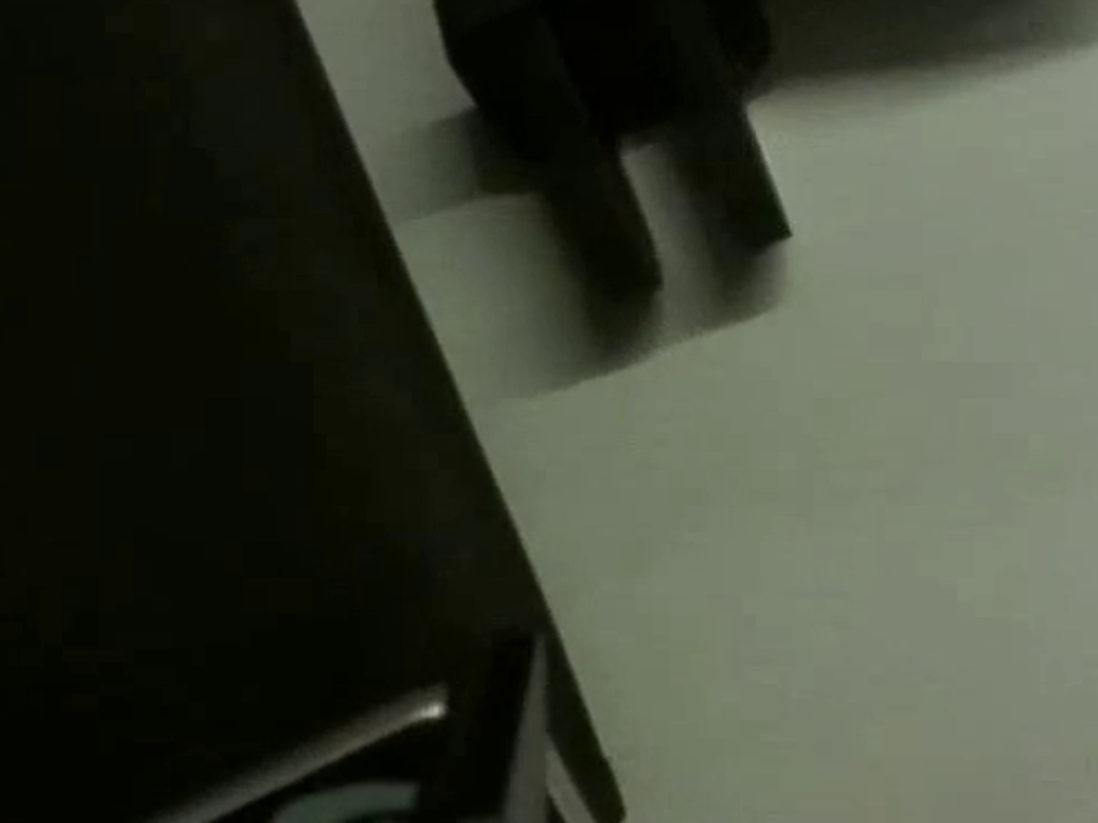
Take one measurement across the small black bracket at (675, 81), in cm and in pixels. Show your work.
Physical span ≈ 3.8 cm
Opposite edges: (513, 145), (770, 45)
Span in pixels = √((770 - 513)² + (145 - 45)²) = 276 px
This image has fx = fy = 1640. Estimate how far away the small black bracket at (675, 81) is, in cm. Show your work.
Depth = focal length · physical span / span in pixels = 1640 · 3.8 / 276 = 22.6 cm
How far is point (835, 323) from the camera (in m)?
0.243
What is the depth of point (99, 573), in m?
0.227
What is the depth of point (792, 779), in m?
0.254
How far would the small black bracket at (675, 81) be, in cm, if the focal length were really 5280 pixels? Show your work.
Depth = focal length · physical span / span in pixels = 5280 · 3.8 / 276 = 72.7 cm
